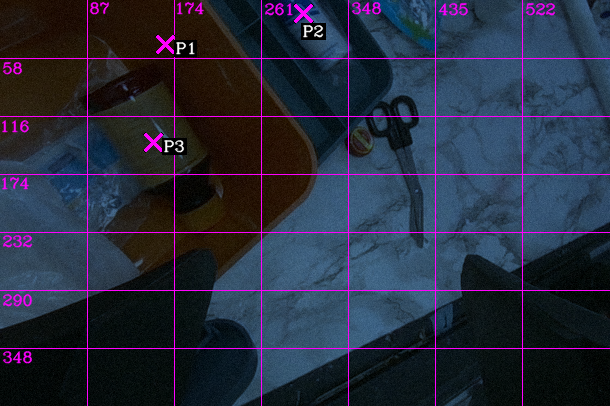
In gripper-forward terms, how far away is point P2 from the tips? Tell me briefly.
0.244 m from the fingertips.
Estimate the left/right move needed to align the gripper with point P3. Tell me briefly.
0.103 m left or so.
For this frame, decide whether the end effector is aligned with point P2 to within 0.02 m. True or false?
false
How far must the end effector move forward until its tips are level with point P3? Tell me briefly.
I'd say 0.098 m.
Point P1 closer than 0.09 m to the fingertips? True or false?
false
